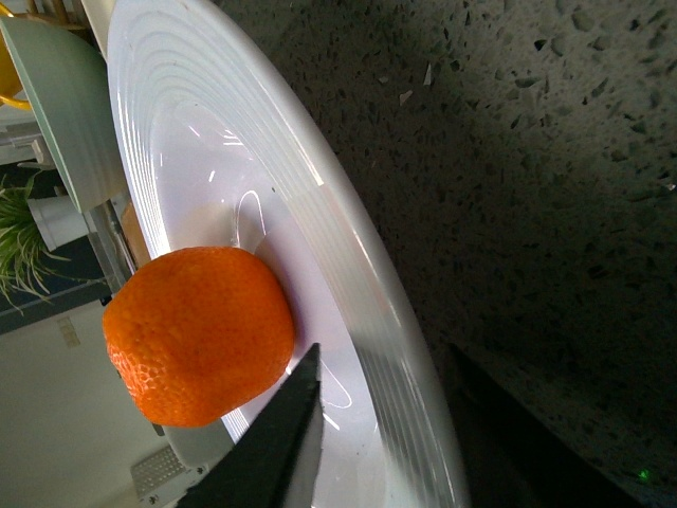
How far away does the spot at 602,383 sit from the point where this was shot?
Around 77 mm.
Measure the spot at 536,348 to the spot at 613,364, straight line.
About 14 mm, straight-line.
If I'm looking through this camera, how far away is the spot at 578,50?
Maybe 64 mm.
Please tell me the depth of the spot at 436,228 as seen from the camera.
I'd say 98 mm.
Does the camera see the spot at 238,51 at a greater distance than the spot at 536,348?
no
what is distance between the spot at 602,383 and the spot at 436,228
My estimate is 45 mm.
